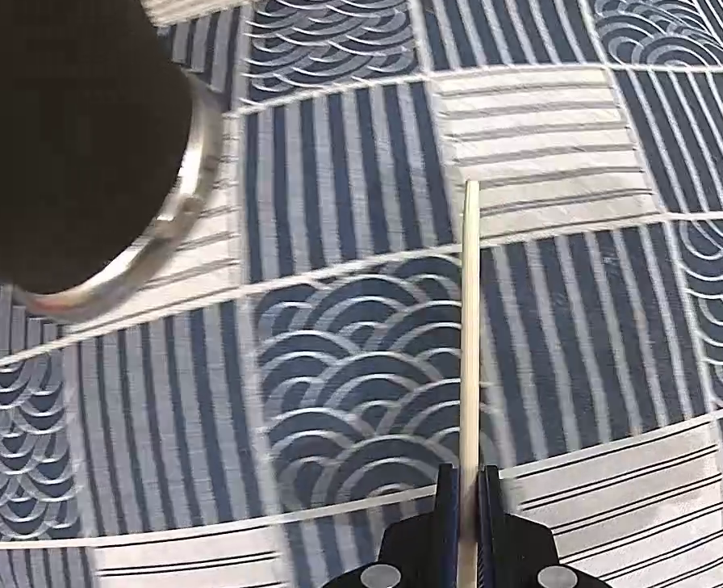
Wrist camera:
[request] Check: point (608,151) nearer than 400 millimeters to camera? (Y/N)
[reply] Y
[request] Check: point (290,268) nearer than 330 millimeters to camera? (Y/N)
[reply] Y
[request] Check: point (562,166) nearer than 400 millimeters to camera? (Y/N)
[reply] Y
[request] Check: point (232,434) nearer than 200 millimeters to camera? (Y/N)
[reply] Y
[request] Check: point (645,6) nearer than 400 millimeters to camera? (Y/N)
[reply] Y
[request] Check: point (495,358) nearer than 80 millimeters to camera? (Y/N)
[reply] N
